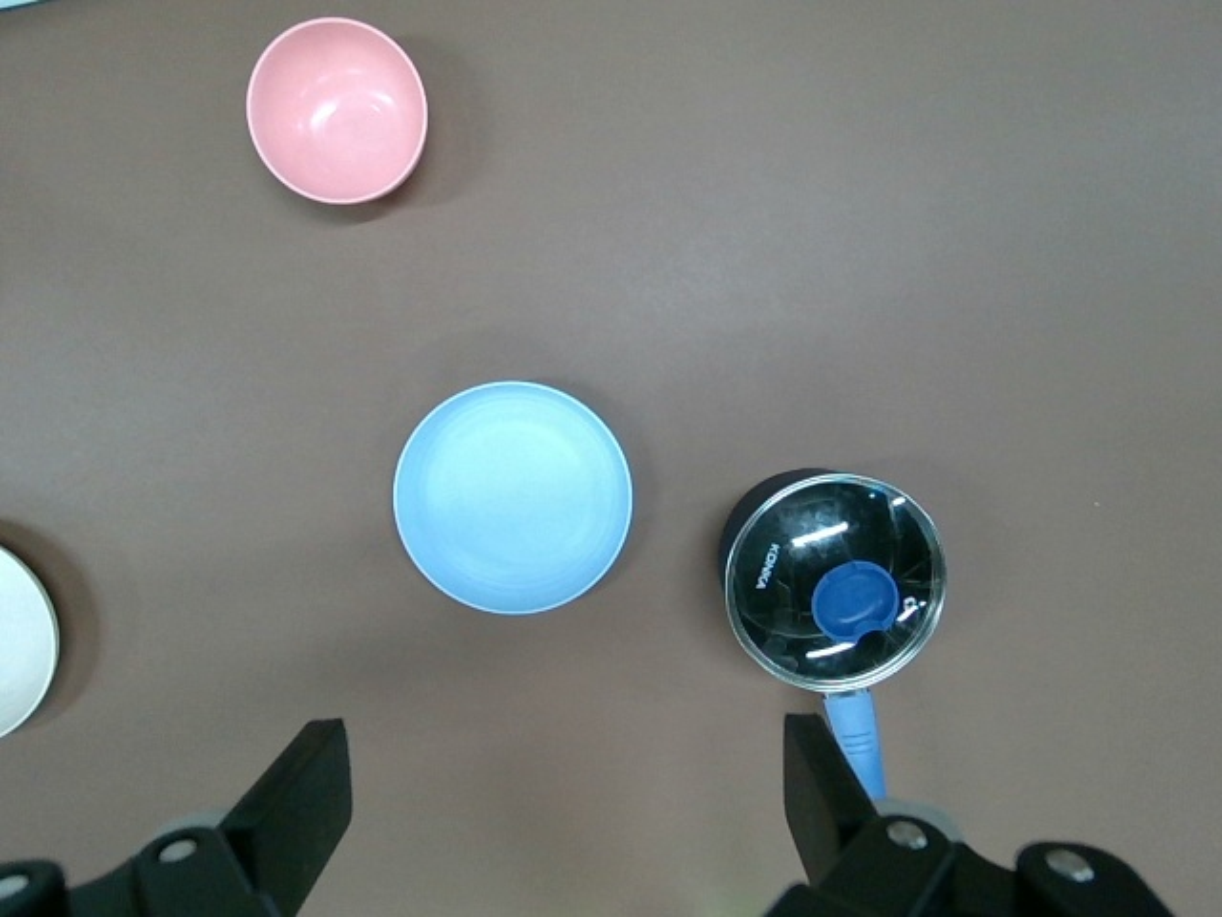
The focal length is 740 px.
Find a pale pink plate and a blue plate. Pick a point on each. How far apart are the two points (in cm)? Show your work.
Pale pink plate: at (337, 109), depth ≈ 59.8 cm
Blue plate: at (510, 478), depth ≈ 63.7 cm
Difference across the image ≈ 33.1 cm
Depth difference = 63.7 - 59.8 = 3.9 cm
Distance = √(difference across the image² + depth difference²) = √(33.1² + 3.9²) = 33.3 cm
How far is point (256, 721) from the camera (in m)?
0.659
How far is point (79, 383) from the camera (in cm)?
63.0
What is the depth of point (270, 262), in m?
0.621
